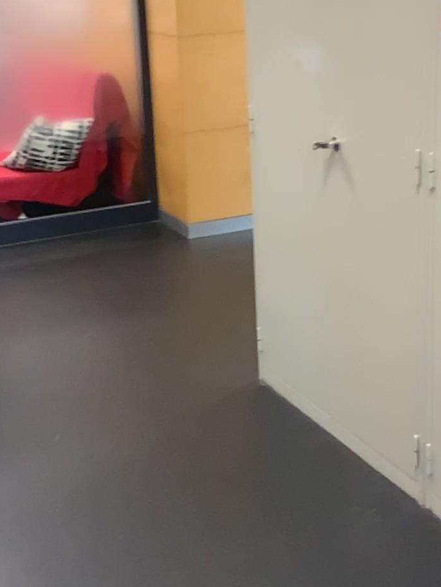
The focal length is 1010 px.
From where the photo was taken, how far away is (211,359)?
12.7 ft

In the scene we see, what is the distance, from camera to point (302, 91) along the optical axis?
2.99 meters

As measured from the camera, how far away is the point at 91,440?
3.28 m

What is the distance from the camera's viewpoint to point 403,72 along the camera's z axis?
2516 mm

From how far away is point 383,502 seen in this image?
2.85 m

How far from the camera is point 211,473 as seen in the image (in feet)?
10.0

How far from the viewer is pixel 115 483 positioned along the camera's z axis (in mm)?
3016

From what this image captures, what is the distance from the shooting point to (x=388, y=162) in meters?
2.66

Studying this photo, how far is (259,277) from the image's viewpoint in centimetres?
343
